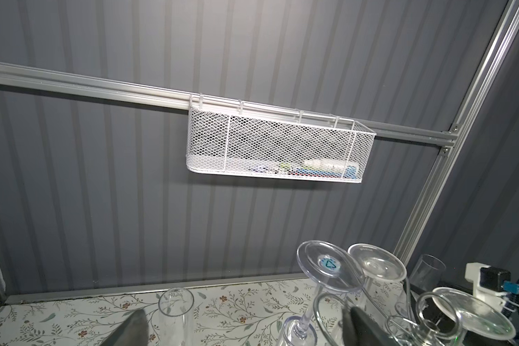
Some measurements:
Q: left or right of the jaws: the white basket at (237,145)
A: left
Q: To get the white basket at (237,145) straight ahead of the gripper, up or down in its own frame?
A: down
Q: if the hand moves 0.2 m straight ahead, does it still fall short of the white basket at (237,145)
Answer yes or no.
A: yes
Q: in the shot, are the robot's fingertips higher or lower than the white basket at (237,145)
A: lower
